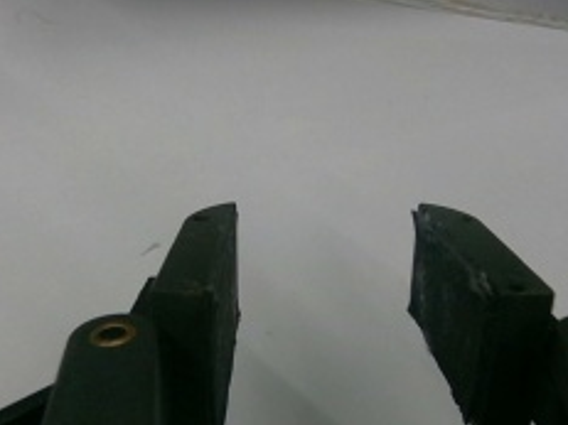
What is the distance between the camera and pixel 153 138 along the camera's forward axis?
181 mm

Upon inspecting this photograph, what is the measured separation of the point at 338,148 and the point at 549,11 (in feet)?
0.48

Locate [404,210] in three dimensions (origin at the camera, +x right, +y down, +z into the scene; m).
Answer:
(0.040, -0.001, 0.176)

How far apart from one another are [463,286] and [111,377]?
0.05 m

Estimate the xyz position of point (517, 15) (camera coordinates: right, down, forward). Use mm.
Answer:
(109, -91, 248)

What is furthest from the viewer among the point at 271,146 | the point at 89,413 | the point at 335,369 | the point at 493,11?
the point at 493,11

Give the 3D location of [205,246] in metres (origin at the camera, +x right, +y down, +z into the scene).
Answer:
(-0.012, 0.005, 0.084)

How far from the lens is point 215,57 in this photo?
0.686 feet

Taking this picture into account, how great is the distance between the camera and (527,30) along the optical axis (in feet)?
0.81

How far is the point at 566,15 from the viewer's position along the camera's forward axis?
0.25m

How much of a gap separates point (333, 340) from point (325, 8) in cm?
15.5

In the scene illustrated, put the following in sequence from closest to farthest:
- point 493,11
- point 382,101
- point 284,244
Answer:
point 284,244, point 382,101, point 493,11

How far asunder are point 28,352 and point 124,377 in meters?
0.09

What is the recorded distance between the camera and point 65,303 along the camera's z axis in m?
0.14

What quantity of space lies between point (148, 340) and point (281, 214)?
0.10 m

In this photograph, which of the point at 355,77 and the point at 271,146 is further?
the point at 355,77

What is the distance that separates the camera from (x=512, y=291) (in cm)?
7.1

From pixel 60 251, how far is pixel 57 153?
3.7 cm

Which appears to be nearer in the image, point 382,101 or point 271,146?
point 271,146

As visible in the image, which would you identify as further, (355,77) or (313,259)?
(355,77)

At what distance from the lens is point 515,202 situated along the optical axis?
0.603 feet

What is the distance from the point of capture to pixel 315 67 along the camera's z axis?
0.21 m

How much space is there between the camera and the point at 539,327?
0.07m
